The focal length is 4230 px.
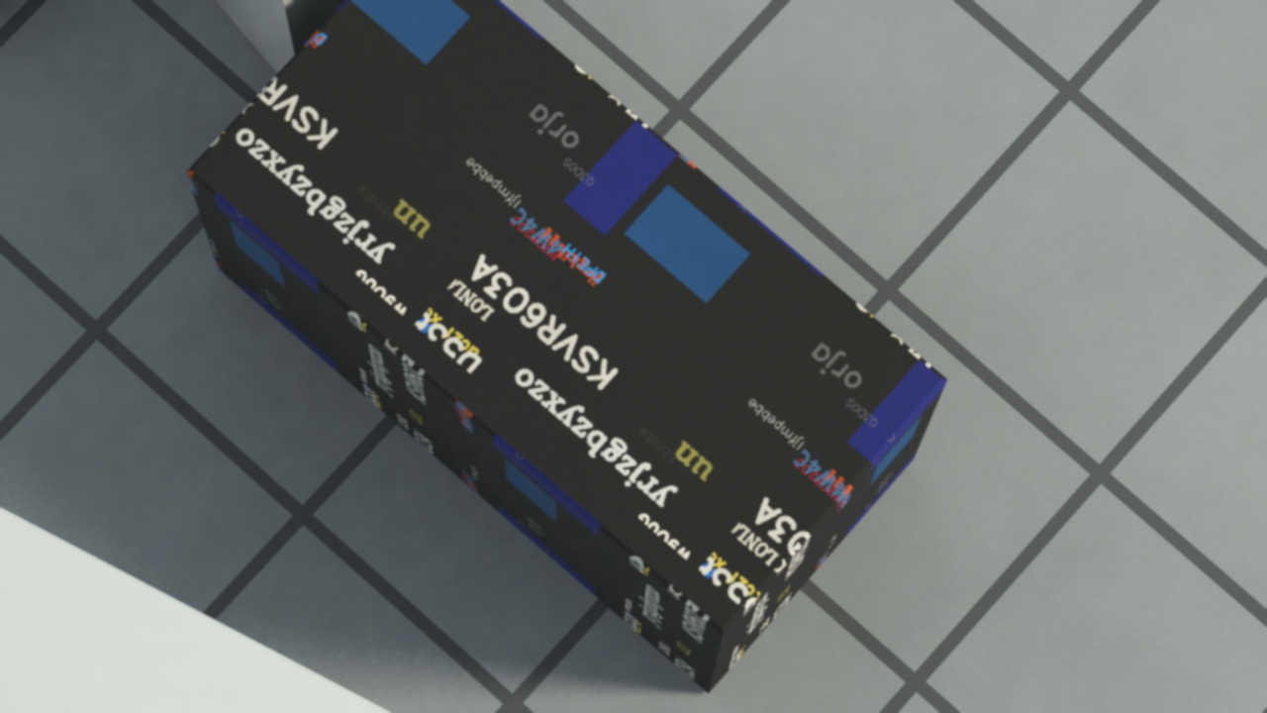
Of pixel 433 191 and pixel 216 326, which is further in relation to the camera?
pixel 216 326

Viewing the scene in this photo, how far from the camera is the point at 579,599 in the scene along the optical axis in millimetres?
825

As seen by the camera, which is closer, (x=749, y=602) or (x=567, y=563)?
(x=749, y=602)

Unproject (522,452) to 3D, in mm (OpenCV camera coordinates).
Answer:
(-20, 17, 754)

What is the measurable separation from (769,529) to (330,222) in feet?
0.317

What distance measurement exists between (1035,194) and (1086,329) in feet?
0.095

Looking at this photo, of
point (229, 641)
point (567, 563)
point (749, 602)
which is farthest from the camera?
point (567, 563)

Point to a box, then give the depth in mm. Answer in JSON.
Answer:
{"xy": [565, 315], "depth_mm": 759}

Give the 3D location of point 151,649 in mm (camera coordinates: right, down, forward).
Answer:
(-65, 39, 567)

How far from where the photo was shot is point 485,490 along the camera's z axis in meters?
0.816

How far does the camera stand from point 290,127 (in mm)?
766

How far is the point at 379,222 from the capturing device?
0.762 meters

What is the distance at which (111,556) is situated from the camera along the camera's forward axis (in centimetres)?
82.5

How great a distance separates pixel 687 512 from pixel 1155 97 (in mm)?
157

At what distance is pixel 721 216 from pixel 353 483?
0.108 metres

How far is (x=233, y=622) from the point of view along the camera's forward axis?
822 mm

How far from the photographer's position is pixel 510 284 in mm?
760

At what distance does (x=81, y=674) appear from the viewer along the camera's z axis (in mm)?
566
